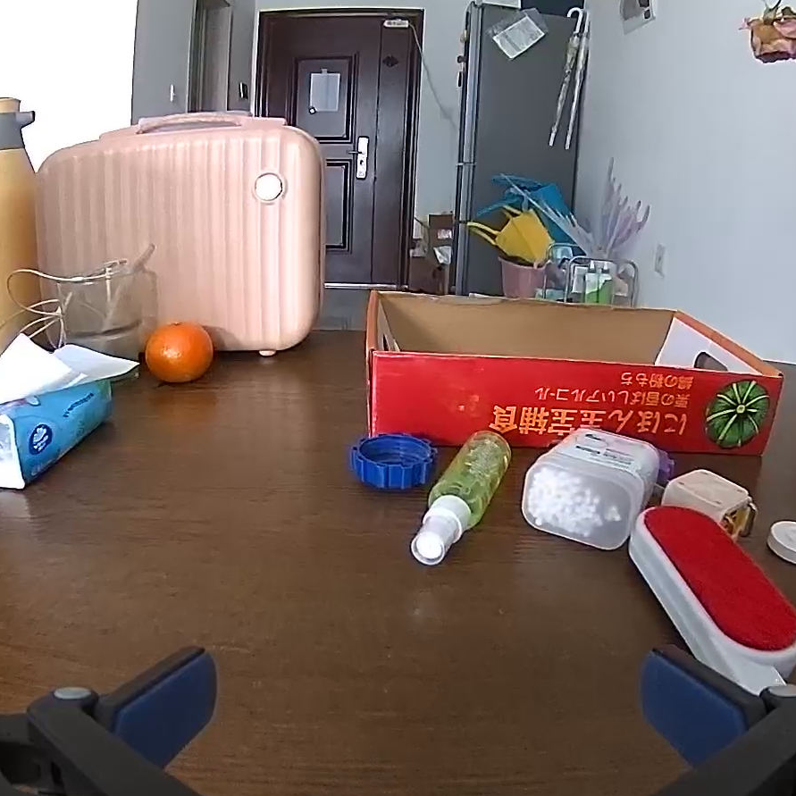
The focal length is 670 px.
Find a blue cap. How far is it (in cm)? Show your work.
Position in the image: (391, 459)
Opposite edges: (349, 462), (435, 462)
Apparent size = 435 - 349 = 86 px
True size ≈ 5.3 cm
Depth = focal length × true size / apparent size = 670 × 5.3 / 86 = 41.3 cm
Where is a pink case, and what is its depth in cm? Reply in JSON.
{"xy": [222, 193], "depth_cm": 56.8}
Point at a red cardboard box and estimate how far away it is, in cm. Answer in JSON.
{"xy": [456, 366], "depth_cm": 45.0}
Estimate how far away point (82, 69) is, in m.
2.121
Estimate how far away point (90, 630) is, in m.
0.281
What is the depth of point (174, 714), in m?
0.113
